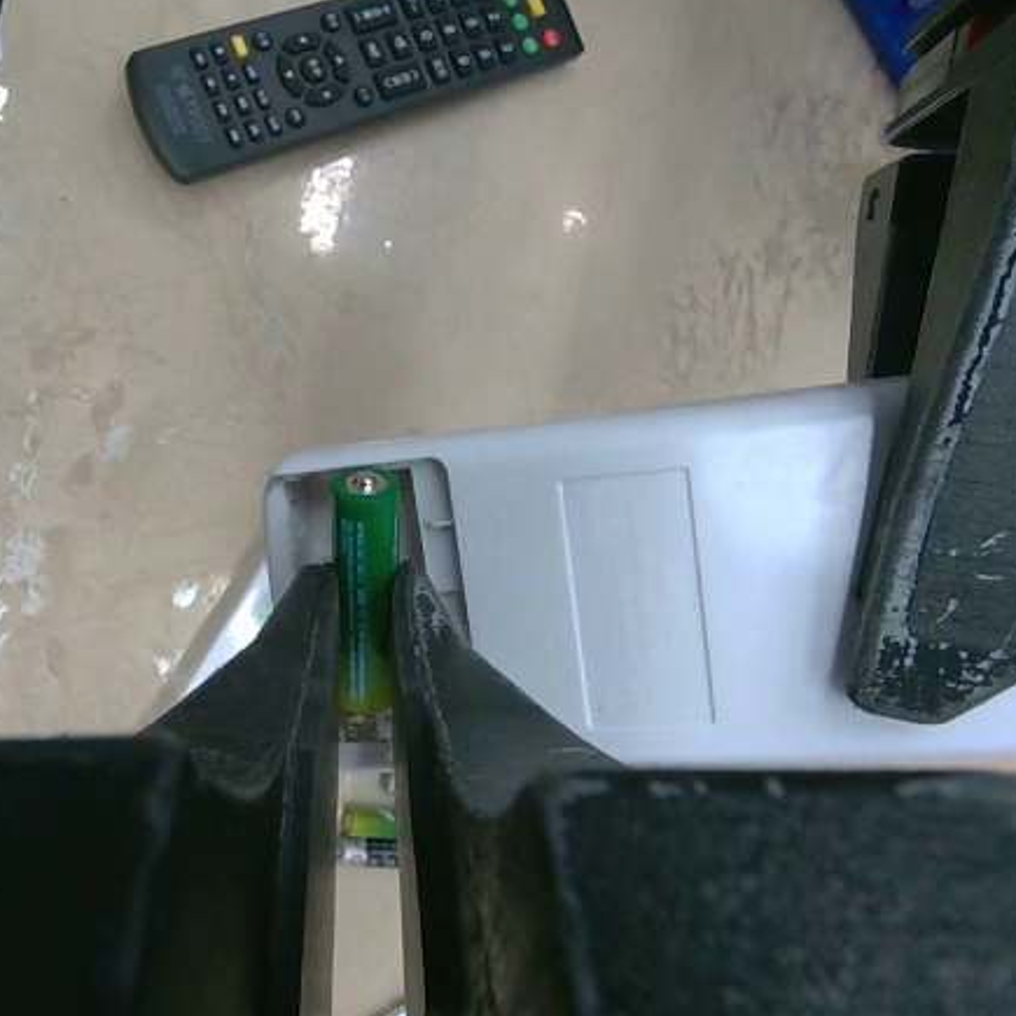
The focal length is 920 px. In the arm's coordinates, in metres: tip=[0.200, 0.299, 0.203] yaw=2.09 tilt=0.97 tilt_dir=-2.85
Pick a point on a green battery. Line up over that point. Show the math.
Green battery: pixel (365, 522)
Spot straight below the gripper: (367, 587)
Offset right in the image: about -0.005 m
Offset up in the image: about 0.011 m
Image right, in the arm's axes = (cos(yaw), sin(yaw)) = (cos(2.09), sin(2.09)) = (-0.496, 0.868)
Image up, in the arm's axes = (-sin(yaw), cos(yaw)) = (-0.868, -0.496)
Move = offset right * image right + offset up * image up = -0.005 * (-0.496, 0.868) + 0.011 * (-0.868, -0.496) = (-0.007, -0.010) m
Target = tip + move = (0.200, 0.299) + (-0.007, -0.010) = (0.193, 0.289) m
Distance to move = sqrt((-0.007)^2 + (-0.010)^2) = 0.012 m
Lined up before the move (within 0.02 m)? 0.012 < 0.02, so yes
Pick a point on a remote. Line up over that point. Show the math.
Remote: pixel (225, 99)
Spot straight below the gripper: (367, 587)
Offset right in the image: about 0.002 m
Offset up in the image: about 0.159 m
Image right, in the arm's axes = (cos(yaw), sin(yaw)) = (cos(2.09), sin(2.09)) = (-0.496, 0.868)
Image up, in the arm's axes = (-sin(yaw), cos(yaw)) = (-0.868, -0.496)
Move = offset right * image right + offset up * image up = 0.002 * (-0.496, 0.868) + 0.159 * (-0.868, -0.496) = (-0.139, -0.077) m
Target = tip + move = (0.200, 0.299) + (-0.139, -0.077) = (0.061, 0.222) m
Distance to move = sqrt((-0.139)^2 + (-0.077)^2) = 0.159 m
Lined up before the move (within 0.02 m)? 0.159 >= 0.02, so no
